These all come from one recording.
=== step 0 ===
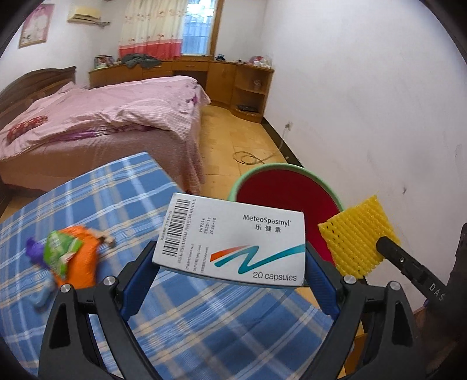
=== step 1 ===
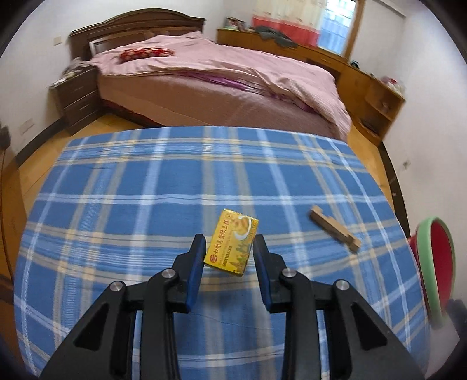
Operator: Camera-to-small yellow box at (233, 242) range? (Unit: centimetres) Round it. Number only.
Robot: 11
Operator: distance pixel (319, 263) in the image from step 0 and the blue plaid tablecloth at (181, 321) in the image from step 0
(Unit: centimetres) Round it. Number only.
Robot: 16
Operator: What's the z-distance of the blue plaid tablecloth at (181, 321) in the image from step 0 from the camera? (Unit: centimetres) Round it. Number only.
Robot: 15
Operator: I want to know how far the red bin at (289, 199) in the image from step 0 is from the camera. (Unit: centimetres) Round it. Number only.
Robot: 40
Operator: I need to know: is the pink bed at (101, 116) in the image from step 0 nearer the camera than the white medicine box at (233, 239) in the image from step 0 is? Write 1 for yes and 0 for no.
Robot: 0
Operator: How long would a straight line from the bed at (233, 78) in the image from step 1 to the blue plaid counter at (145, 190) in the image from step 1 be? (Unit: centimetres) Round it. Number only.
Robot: 76
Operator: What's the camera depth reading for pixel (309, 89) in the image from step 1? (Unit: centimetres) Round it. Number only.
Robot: 59
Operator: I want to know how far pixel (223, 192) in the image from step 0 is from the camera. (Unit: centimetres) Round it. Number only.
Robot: 121
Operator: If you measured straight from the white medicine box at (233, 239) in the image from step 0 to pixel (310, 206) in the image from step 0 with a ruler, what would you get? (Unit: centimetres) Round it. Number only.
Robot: 34
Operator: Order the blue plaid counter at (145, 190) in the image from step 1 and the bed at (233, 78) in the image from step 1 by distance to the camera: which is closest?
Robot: blue plaid counter
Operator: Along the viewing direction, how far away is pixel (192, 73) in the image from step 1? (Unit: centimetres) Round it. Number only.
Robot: 76
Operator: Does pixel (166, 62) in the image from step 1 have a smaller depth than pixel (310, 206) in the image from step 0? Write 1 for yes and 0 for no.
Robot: 0
